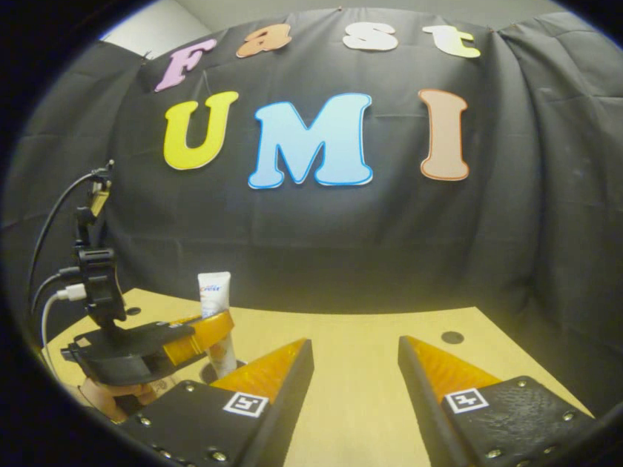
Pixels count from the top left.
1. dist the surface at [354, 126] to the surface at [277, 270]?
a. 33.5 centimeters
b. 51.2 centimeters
b
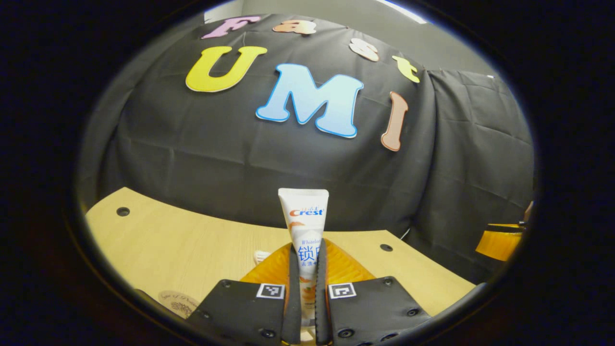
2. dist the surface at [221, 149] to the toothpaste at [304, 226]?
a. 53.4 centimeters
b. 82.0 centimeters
a
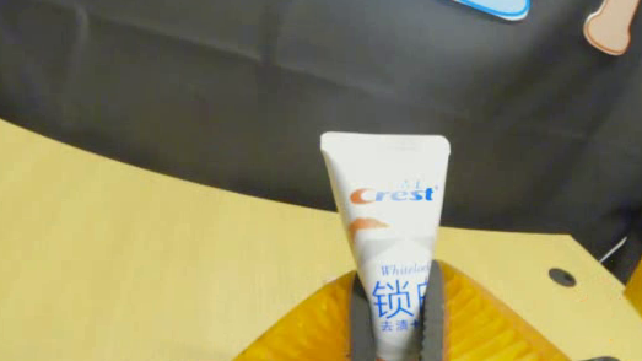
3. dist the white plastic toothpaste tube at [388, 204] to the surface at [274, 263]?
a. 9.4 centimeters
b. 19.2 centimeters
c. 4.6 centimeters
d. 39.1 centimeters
d
